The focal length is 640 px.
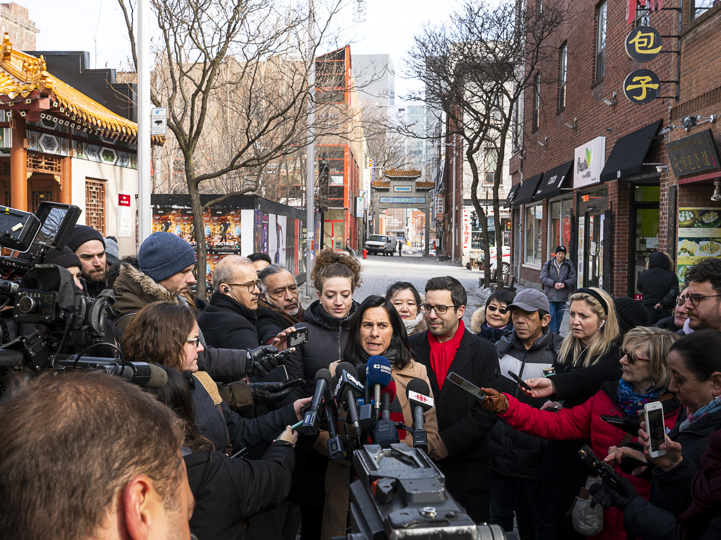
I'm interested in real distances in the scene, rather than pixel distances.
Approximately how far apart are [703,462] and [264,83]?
19.3 meters

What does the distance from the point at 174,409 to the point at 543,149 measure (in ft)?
71.2

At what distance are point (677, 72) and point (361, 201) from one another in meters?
56.7

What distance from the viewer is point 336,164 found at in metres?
56.1

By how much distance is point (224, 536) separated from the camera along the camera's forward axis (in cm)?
247

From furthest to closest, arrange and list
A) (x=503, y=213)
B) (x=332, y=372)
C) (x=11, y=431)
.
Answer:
(x=503, y=213), (x=332, y=372), (x=11, y=431)

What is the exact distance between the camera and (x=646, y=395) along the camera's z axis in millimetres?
3463

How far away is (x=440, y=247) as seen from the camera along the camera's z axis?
2496 inches

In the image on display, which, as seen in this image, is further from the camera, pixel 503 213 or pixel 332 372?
pixel 503 213

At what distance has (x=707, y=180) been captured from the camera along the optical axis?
10565mm

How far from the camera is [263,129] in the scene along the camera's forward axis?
13387 millimetres

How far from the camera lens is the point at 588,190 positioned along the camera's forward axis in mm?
17307

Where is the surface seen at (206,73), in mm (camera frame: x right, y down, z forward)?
(-3195, -4070, 13261)

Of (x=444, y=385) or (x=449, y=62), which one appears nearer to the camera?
(x=444, y=385)

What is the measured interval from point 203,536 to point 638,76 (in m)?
11.6

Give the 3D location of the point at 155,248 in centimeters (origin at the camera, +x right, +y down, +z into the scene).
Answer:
(-135, -14, 420)

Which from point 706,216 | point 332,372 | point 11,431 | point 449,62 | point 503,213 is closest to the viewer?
point 11,431

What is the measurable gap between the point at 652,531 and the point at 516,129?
23691 millimetres

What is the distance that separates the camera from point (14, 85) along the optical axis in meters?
10.5

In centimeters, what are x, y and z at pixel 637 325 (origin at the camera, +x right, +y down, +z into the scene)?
(209, 42, 487)

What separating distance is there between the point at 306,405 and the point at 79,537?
6.44 feet

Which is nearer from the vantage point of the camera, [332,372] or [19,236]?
[19,236]

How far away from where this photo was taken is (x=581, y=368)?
13.7 ft
